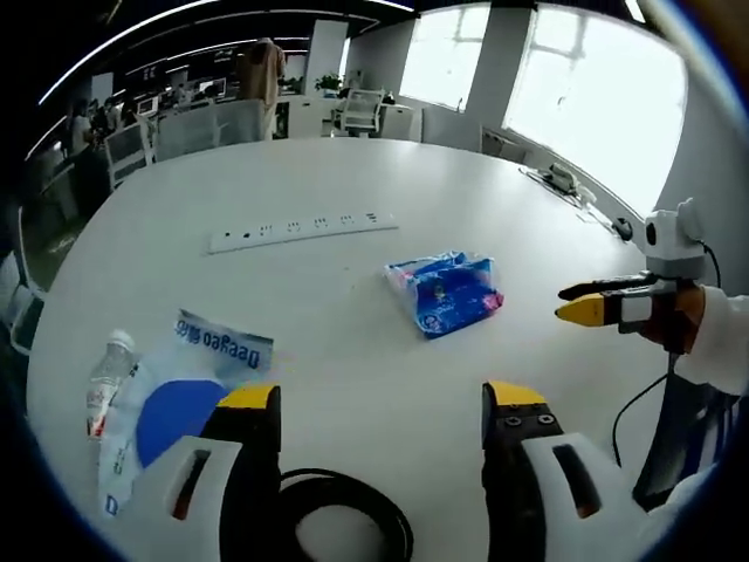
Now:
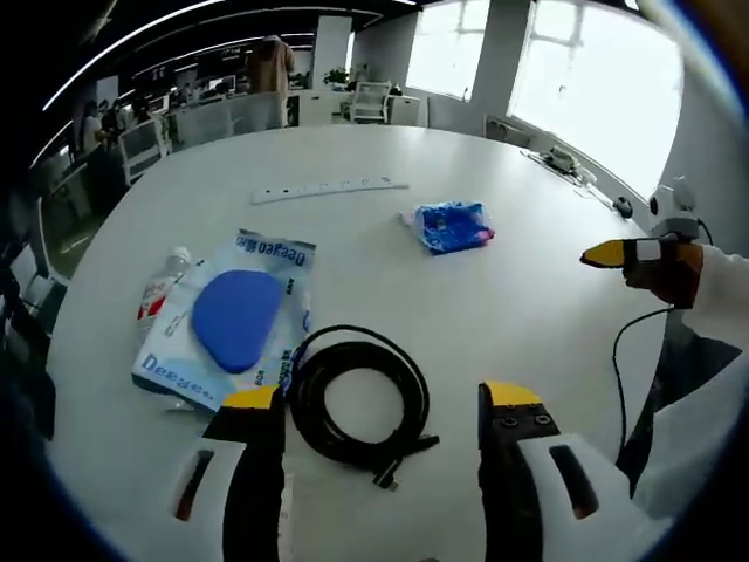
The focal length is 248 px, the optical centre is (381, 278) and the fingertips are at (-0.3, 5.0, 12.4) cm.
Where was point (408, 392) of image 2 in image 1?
[391, 535]
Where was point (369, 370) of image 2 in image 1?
[345, 508]
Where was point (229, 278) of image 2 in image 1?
[171, 390]
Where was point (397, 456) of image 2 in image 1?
out of view
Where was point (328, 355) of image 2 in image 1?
[297, 489]
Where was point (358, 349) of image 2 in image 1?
[331, 485]
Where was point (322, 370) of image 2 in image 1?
[292, 508]
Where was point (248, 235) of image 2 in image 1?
[191, 320]
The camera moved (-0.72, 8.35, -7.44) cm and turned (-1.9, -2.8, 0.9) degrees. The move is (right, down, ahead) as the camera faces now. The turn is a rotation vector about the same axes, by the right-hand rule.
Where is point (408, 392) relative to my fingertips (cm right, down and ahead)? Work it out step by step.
Same point in image 1: (391, 535)
Lens distortion: too large to triangulate
Depth by eye: about 18.1 cm
Right of the camera: about 2.2 cm
Down from the camera: about 9.0 cm
From the fingertips = (right, down, depth) - fingertips = (2.2, 9.0, 18.1) - (-0.3, 5.0, 12.4) = (2.5, 4.0, 5.7) cm
Between the fingers? no
